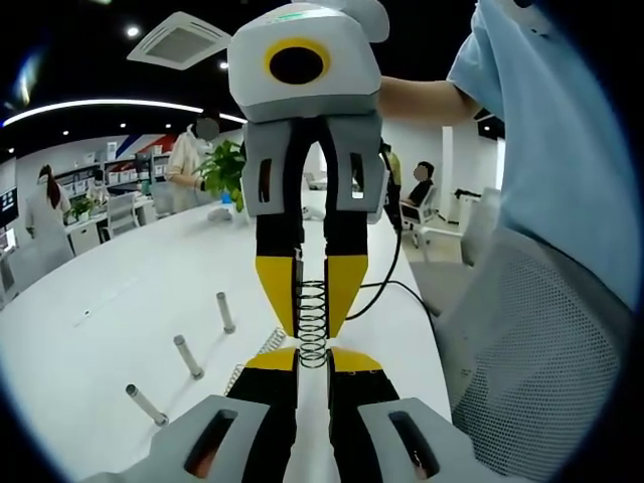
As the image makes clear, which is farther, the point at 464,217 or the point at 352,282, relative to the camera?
the point at 464,217

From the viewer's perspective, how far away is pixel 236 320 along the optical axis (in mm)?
275

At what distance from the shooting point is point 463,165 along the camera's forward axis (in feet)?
11.15

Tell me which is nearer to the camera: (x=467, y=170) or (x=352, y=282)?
(x=352, y=282)

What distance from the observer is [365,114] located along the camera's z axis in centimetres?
10.2

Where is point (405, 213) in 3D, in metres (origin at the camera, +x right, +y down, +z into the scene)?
(1.159, -0.491, 2.589)

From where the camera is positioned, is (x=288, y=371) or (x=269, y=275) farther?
(x=269, y=275)

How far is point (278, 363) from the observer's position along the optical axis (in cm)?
8.5

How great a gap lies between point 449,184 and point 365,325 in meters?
4.61

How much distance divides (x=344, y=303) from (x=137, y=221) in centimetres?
326.7

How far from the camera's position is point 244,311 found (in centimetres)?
29.5

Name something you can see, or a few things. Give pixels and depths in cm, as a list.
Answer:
- loose spring [275,339]: 23.2 cm

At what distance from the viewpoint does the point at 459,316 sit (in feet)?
0.73

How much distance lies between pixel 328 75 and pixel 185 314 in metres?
0.34

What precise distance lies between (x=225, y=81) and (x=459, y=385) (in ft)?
15.94

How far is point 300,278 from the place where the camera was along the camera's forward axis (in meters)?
0.12

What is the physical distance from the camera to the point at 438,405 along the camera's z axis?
14.2cm

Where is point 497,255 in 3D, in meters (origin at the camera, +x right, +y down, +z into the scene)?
(0.218, 0.005, 0.187)
